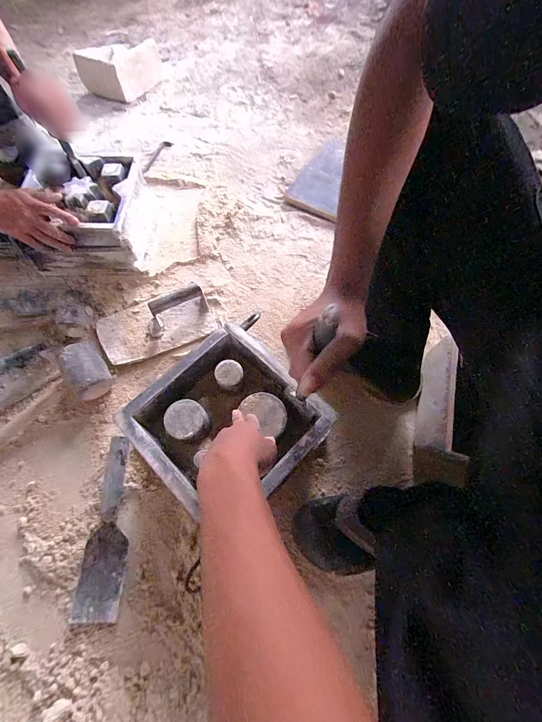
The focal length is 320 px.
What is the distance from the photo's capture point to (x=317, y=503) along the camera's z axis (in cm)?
50.4

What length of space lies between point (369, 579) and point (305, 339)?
0.43 m

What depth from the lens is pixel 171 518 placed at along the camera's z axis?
20.65 inches

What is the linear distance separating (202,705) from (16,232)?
0.82m

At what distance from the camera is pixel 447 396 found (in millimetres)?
501

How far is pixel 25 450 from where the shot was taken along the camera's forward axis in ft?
1.89

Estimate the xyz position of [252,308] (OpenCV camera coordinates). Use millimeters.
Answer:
(-41, -114, 689)

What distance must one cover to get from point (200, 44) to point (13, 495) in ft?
5.05

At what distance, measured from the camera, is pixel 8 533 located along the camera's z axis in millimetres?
521

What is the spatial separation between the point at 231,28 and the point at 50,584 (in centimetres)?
180.5

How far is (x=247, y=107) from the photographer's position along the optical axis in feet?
3.28

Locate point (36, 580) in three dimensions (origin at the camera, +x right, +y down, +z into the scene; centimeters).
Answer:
(-36.4, 34.2, 49.4)

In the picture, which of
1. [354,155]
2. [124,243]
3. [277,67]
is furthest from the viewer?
[277,67]

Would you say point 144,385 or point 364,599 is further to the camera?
point 144,385

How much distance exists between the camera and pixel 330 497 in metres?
0.53

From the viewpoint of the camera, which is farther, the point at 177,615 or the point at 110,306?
the point at 110,306

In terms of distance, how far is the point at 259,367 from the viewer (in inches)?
21.46

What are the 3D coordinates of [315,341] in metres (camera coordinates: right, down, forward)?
(0.041, -0.018, 0.296)

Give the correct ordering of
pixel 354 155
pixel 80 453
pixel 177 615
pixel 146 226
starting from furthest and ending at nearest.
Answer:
pixel 146 226
pixel 80 453
pixel 177 615
pixel 354 155

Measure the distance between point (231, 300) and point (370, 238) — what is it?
15.65 inches

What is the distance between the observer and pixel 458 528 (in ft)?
1.26

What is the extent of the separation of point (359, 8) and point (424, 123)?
1555 mm

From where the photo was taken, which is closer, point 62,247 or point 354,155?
point 354,155
